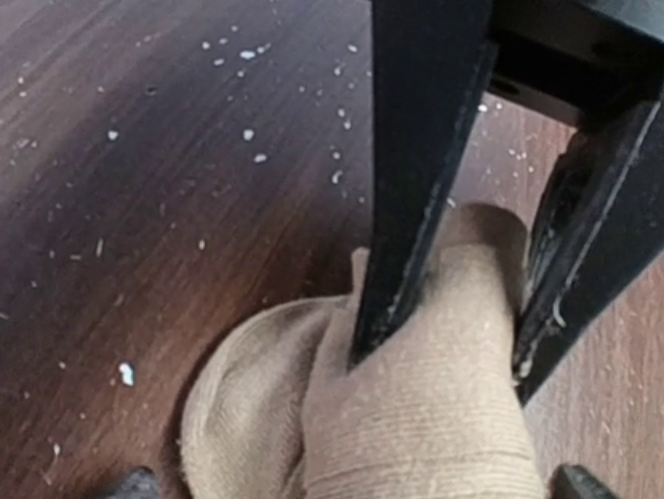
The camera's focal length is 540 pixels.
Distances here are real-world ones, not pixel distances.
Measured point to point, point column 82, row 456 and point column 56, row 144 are 0.087 m apart.
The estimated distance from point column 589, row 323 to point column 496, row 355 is 0.018 m.
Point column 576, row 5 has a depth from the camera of 0.069 m.
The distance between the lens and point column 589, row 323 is 0.085 m.
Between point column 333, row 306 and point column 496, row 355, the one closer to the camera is point column 496, row 355.
